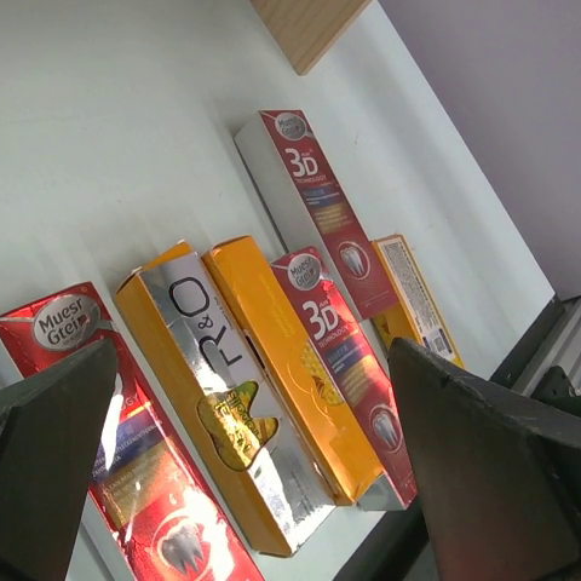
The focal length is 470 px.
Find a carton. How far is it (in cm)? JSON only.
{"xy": [231, 414], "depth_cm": 28.0}
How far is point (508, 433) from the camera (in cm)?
8.0
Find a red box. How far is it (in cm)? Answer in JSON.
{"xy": [156, 519], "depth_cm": 23.5}
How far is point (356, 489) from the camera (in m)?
0.300
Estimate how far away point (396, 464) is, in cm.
33.8
